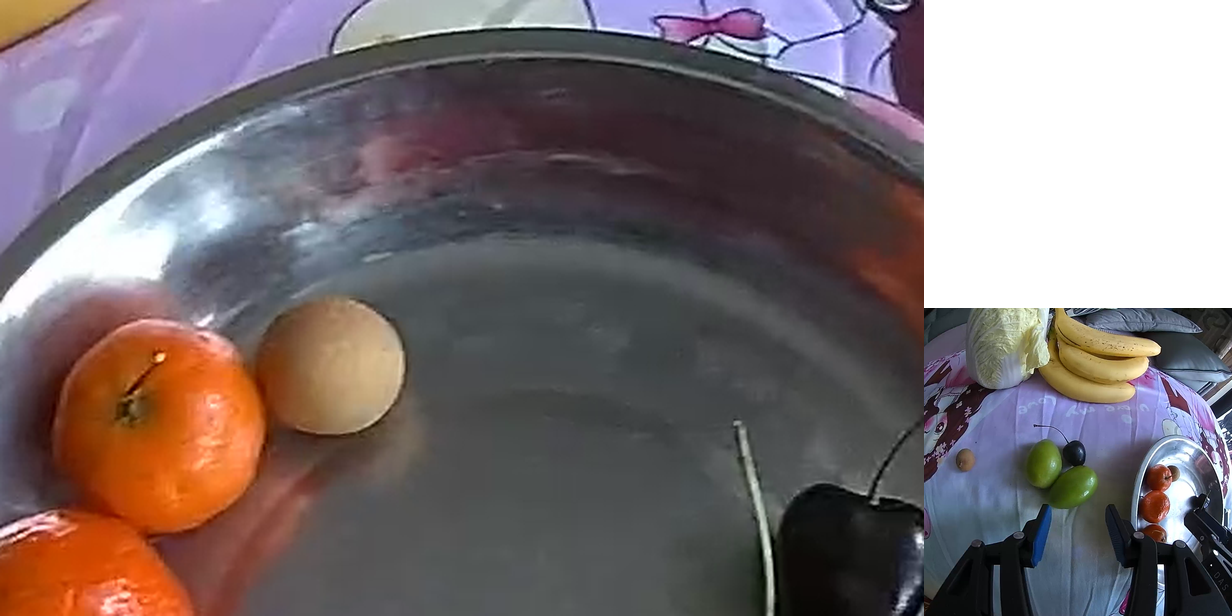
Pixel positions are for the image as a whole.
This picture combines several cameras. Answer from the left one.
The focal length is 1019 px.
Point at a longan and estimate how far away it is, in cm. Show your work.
Position in the image: (333, 366)
Edges: (261, 392), (403, 344)
Apparent span = √((403 - 261)² + (392 - 344)²) = 150 px
Physical span ≈ 2.7 cm
Depth = focal length × physical span / apparent span = 1019 × 2.7 / 150 = 18.3 cm
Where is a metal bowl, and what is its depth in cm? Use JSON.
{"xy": [574, 300], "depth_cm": 19.3}
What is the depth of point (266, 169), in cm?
18.9
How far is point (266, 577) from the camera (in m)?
0.18
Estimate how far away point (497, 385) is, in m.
0.19
